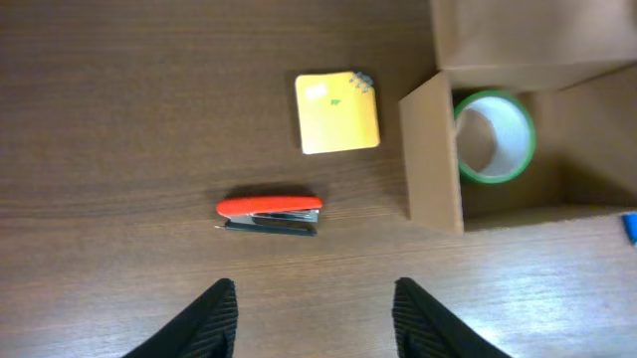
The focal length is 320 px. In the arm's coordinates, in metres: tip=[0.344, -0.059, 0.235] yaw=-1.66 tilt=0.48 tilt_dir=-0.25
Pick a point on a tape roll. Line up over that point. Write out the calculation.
Tape roll: at (490, 107)
Where the gripper would land: (298, 216)
Error right in the picture ≈ 0.196 m
Error up in the picture ≈ 0.114 m
Picture right, in the arm's axes = (cos(yaw), sin(yaw)) = (cos(-1.66), sin(-1.66)) = (-0.089, -0.996)
Picture up, in the arm's axes = (-sin(yaw), cos(yaw)) = (0.996, -0.089)
Move = error right × picture right + error up × picture up = 0.196 × (-0.089, -0.996) + 0.114 × (0.996, -0.089) = (0.096, -0.205) m
New position = tip + move = (0.344, -0.059) + (0.096, -0.205) = (0.440, -0.264) m
Length of the move = √(0.096² + (-0.205)²) = 0.226 m
Already lined up (within 0.02 m)? 0.226 ≥ 0.02, so no
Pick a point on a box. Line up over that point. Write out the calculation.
Box: at (547, 50)
Where the gripper would land: (298, 216)
Error right in the picture ≈ 0.201 m
Error up in the picture ≈ 0.145 m
Picture right, in the arm's axes = (cos(yaw), sin(yaw)) = (cos(-1.66), sin(-1.66)) = (-0.089, -0.996)
Picture up, in the arm's axes = (-sin(yaw), cos(yaw)) = (0.996, -0.089)
Move = error right × picture right + error up × picture up = 0.201 × (-0.089, -0.996) + 0.145 × (0.996, -0.089) = (0.127, -0.213) m
New position = tip + move = (0.344, -0.059) + (0.127, -0.213) = (0.471, -0.272) m
Length of the move = √(0.127² + (-0.213)²) = 0.248 m
Already lined up (within 0.02 m)? 0.248 ≥ 0.02, so no
